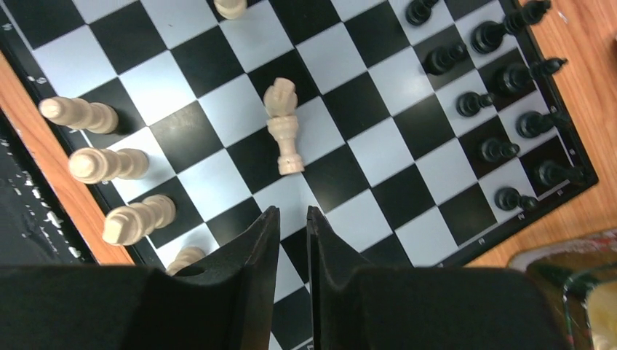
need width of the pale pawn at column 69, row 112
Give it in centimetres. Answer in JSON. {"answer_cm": 1.4}
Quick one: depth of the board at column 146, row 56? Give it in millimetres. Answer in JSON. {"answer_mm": 173}
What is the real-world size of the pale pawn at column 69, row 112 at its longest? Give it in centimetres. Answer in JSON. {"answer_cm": 4.0}
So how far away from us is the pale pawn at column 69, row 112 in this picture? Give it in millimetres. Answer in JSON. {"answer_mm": 136}
